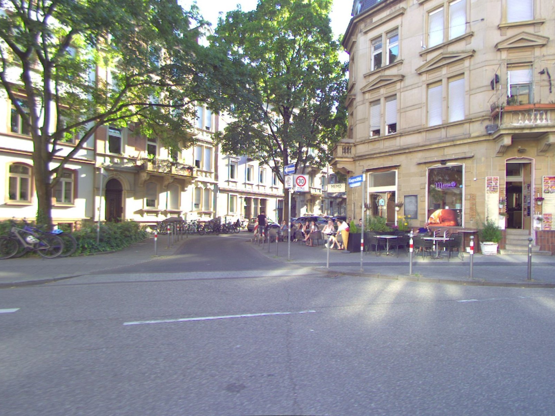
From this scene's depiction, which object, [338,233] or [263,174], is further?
[263,174]

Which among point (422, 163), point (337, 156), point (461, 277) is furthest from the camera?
point (337, 156)

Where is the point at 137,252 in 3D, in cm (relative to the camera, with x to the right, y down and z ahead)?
(-499, 155, 1230)

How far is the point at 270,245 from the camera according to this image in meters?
16.6

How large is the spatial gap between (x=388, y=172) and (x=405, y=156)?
8.03ft

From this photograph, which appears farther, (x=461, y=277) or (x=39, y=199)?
(x=39, y=199)

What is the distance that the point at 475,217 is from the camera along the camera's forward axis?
14.5 m

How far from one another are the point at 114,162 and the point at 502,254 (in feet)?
79.3

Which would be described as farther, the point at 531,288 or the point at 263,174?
the point at 263,174

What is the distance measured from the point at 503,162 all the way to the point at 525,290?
11.8 metres

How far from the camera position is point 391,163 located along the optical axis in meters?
17.7

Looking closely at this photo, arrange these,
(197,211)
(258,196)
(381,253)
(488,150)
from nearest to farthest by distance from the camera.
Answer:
(381,253)
(488,150)
(197,211)
(258,196)

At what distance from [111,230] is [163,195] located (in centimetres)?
1510

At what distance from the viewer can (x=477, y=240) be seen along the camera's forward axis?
1370cm

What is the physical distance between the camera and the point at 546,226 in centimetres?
1350

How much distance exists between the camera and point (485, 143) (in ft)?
46.8

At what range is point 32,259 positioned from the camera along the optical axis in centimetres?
1014

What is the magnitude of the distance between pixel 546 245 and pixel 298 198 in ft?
111

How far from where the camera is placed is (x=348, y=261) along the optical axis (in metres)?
11.3

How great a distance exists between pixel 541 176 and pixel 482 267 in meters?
6.69

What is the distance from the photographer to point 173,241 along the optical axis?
17064mm

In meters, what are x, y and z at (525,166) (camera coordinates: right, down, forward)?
(10.45, -1.69, 14.17)

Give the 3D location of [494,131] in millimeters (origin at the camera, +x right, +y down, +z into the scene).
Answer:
(8635, -2921, 13422)
